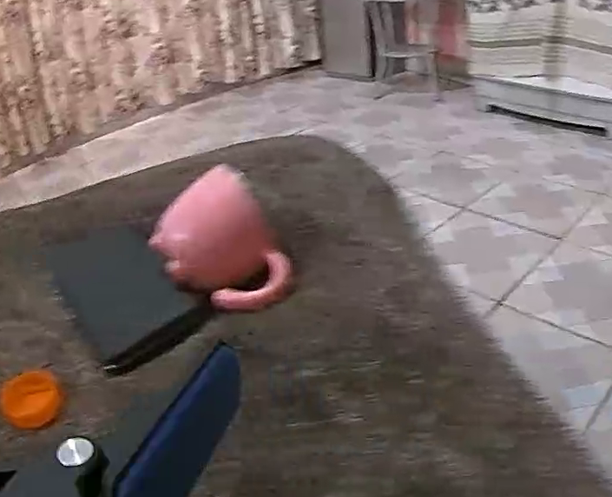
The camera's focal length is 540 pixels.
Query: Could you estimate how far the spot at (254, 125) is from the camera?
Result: From the lens, the spot at (254, 125) is about 230.6 cm away.
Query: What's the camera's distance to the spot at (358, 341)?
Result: Measured from the camera, the spot at (358, 341) is 30.4 cm away.
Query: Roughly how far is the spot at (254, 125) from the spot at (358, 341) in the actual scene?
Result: A string stretched from the spot at (254, 125) to the spot at (358, 341) would measure 210.1 cm.
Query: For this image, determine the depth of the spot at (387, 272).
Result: The spot at (387, 272) is at a depth of 35.8 cm.
